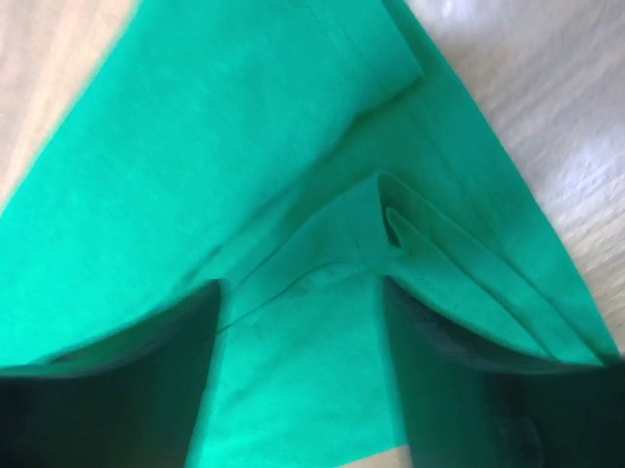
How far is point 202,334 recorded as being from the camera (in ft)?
0.400

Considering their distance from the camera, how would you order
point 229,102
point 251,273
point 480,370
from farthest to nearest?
point 251,273 > point 229,102 > point 480,370

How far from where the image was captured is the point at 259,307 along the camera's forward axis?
200 millimetres

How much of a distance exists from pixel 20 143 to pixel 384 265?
0.661 ft

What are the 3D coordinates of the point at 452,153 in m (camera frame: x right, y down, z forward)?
(0.053, -0.032, 0.147)

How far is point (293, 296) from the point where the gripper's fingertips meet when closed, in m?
0.044

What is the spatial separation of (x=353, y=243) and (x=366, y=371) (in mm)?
72

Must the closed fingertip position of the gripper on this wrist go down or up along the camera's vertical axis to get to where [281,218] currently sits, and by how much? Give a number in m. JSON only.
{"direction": "up", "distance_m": 0.027}

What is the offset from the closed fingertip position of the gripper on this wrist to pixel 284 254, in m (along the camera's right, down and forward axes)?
(-0.009, -0.011, 0.034)

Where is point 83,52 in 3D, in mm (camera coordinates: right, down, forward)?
(-106, -85, 175)

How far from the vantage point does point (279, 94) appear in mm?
155

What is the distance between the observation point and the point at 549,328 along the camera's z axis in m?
0.162

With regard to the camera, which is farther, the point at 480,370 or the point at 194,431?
the point at 194,431

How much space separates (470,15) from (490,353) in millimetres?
114

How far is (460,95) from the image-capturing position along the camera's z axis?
0.139m

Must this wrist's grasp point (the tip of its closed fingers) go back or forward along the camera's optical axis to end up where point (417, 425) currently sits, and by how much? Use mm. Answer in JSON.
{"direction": "back", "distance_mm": 49}

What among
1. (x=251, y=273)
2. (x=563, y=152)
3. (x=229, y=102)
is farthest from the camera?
(x=251, y=273)

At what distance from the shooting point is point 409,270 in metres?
0.169

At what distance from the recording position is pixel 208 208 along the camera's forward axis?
183 mm

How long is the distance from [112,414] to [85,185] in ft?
0.541

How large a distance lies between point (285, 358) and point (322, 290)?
50 mm

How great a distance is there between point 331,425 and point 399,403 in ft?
0.369

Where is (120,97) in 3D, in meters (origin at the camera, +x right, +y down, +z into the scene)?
(-0.089, -0.064, 0.175)

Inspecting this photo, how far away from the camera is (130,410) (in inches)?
2.98

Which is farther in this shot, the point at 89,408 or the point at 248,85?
the point at 248,85

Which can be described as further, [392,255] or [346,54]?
[392,255]

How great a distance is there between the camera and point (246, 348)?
214 millimetres
